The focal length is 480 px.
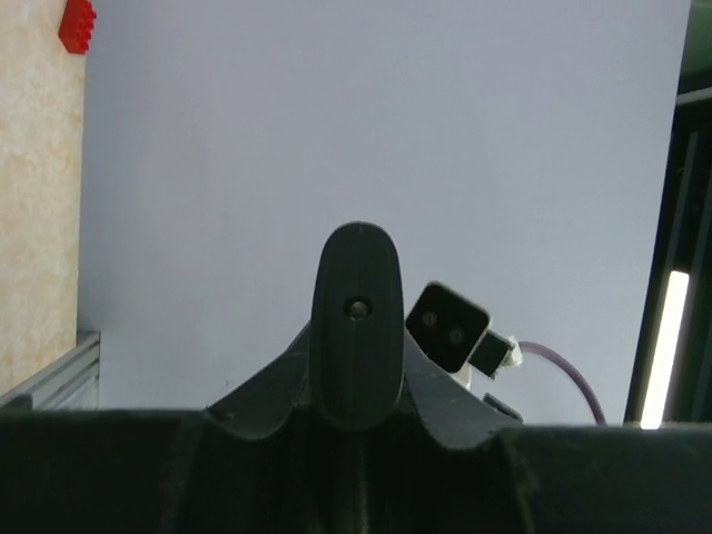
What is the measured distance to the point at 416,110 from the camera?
2.505 ft

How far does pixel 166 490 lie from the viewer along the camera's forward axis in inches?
1.24

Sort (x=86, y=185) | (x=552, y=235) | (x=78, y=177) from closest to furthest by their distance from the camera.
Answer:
(x=78, y=177), (x=86, y=185), (x=552, y=235)

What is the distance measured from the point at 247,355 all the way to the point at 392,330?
2.432ft

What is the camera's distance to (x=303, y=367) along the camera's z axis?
0.307 feet

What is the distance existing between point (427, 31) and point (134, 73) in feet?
1.48

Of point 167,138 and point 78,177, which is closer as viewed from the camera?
point 78,177

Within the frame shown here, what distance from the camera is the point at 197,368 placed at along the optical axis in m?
0.78

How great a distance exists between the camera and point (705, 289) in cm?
210.9

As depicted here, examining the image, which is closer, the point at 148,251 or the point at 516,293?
the point at 148,251

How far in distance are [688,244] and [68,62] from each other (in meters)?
2.46

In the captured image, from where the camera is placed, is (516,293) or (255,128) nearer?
(255,128)

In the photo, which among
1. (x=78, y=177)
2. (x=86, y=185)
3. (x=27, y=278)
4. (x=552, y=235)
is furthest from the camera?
(x=552, y=235)

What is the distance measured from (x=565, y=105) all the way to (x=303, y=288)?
1.737 ft

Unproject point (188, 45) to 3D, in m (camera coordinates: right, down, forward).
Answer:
(-0.249, -0.330, 0.708)

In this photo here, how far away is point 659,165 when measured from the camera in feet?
2.73

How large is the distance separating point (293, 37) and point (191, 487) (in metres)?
0.79

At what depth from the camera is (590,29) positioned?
2.557ft

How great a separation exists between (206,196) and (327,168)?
193 millimetres

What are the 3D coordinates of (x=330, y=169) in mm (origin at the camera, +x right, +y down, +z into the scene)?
(-40, -154, 761)

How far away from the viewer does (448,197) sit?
79.2 centimetres

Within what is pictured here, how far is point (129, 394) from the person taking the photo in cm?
77.8

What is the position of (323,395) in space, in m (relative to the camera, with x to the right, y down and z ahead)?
(-0.005, 0.020, 0.077)
